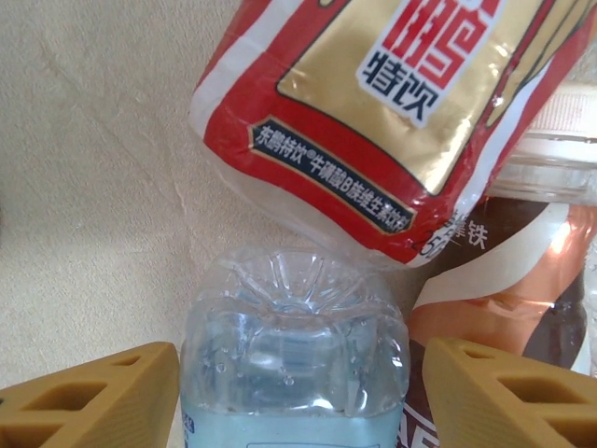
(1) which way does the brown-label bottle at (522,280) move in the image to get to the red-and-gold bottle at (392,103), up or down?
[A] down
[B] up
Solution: [B]
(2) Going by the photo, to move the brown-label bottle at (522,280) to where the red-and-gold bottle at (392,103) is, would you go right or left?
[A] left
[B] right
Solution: [A]
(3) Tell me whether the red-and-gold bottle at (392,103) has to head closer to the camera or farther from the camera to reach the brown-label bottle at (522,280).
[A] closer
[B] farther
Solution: [B]
